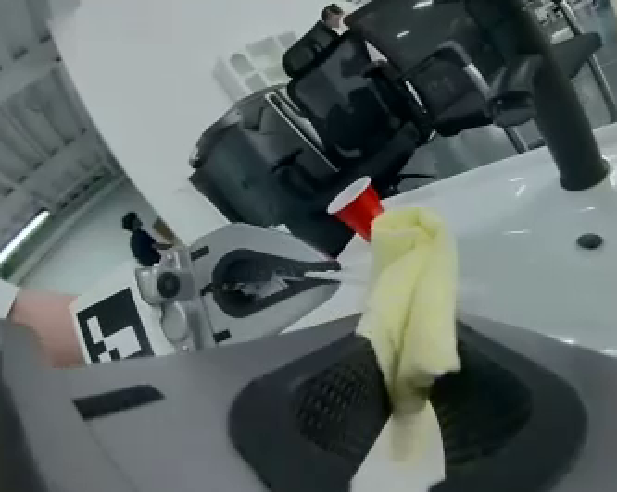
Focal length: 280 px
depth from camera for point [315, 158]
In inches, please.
56.3 inches
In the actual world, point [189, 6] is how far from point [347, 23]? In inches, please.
99.1 inches
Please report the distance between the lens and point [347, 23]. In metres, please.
0.822 metres
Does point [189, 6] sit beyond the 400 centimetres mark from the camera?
No
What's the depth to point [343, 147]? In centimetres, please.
139.0 centimetres
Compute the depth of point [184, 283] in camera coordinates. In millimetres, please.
227 millimetres
